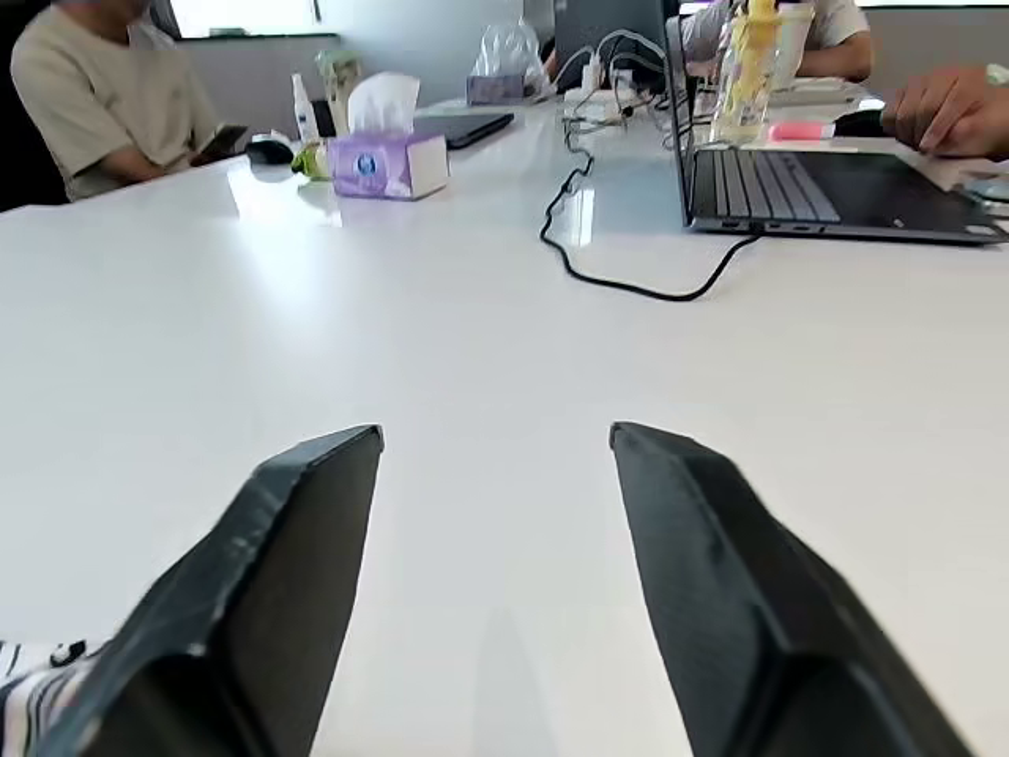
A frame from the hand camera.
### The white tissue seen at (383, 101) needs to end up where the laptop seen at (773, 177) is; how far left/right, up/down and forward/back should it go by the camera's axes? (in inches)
Right by 17.9 in, down by 4.3 in and back by 1.4 in.

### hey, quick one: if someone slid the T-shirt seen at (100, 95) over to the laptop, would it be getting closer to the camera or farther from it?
Closer.

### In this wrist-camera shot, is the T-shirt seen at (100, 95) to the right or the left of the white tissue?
Left.

